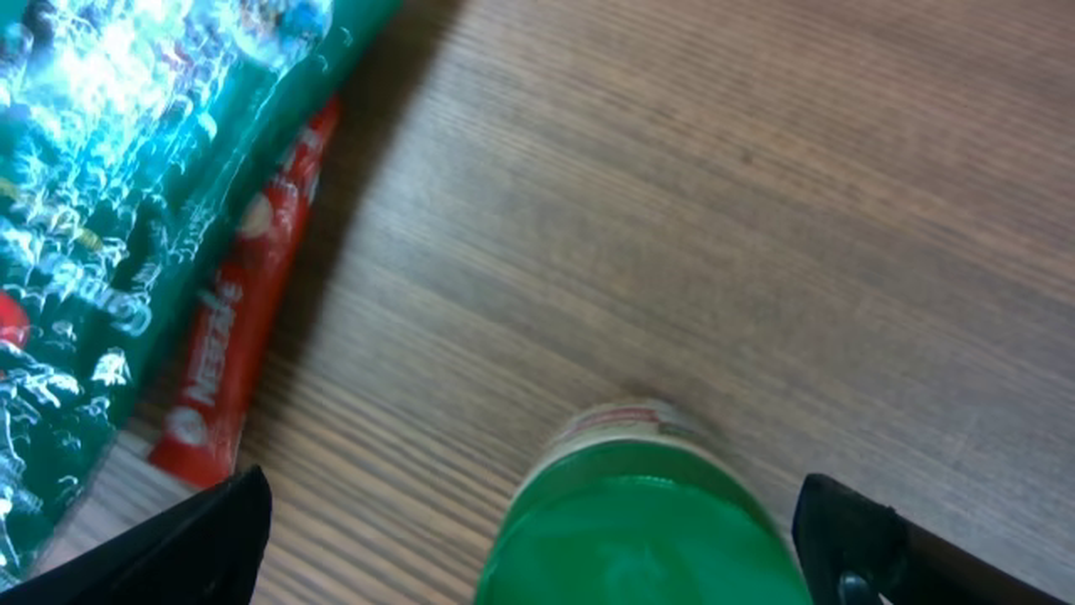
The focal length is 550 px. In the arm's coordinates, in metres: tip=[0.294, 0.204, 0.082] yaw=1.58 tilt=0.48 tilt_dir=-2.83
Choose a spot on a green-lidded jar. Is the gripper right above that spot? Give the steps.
Green-lidded jar: at (635, 528)
Where the gripper would land: (571, 416)
Error right in the picture ≈ 0.018 m
Error up in the picture ≈ -0.005 m
Picture right, in the arm's axes = (cos(yaw), sin(yaw)) = (cos(1.58), sin(1.58)) = (-0.009, 1.000)
Picture up, in the arm's axes = (-sin(yaw), cos(yaw)) = (-1.000, -0.009)
Move = error right × picture right + error up × picture up = 0.018 × (-0.009, 1.000) + (-0.005) × (-1.000, -0.009) = (0.005, 0.018) m
New position = tip + move = (0.294, 0.204) + (0.005, 0.018) = (0.299, 0.222) m
Distance to move = √(0.005² + 0.018²) = 0.019 m
Lined up (within 0.02 m)? 0.019 < 0.02, so yes
